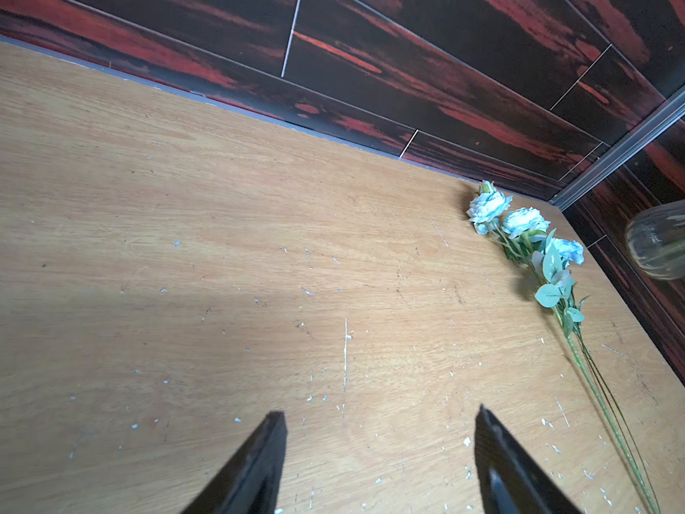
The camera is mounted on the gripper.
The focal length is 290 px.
1. Relative to where the hand is now, is the blue flower at x=522, y=220 left or right?
A. left
B. right
B. right
